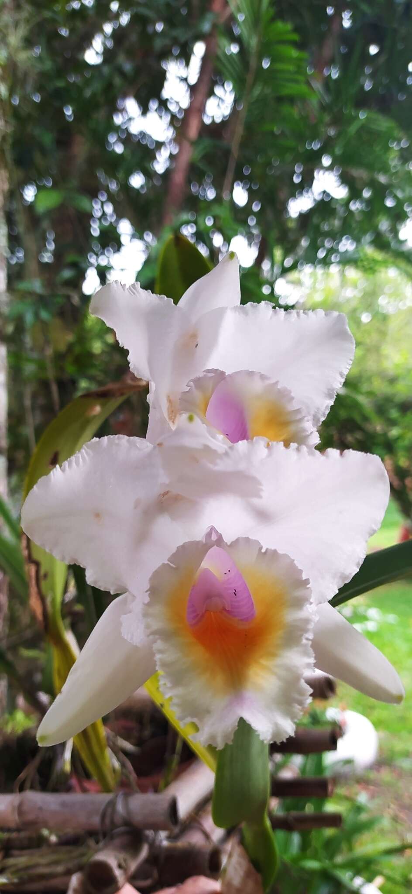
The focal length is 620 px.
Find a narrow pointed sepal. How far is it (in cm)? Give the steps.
Pixel: (98, 679)
Edges: (46, 745), (128, 594)
Span in the image = √((128 - 46)² + (745 - 594)²) = 172 px
Actual span ≈ 6.9 cm
Depth = focal length × actual span / span in the image = 620 × 6.9 / 172 = 24.9 cm
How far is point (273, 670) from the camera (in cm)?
22.1
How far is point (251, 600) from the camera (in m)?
0.236
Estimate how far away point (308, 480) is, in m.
0.229
